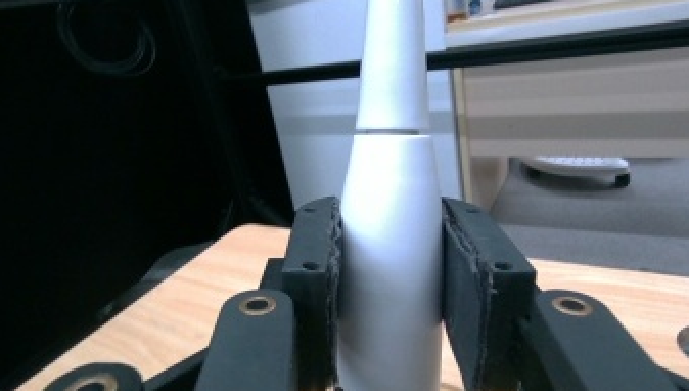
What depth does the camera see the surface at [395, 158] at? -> 9.4 centimeters.
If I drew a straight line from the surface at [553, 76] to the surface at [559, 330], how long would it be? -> 128.9 centimeters.
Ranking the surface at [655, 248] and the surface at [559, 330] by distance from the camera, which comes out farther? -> The surface at [655, 248].
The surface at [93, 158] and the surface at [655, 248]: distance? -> 165.0 centimeters.
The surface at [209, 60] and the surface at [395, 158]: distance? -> 147.8 centimeters.
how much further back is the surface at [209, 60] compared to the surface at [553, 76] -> 25.0 centimeters.
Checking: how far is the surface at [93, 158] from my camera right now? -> 129.0 centimeters.
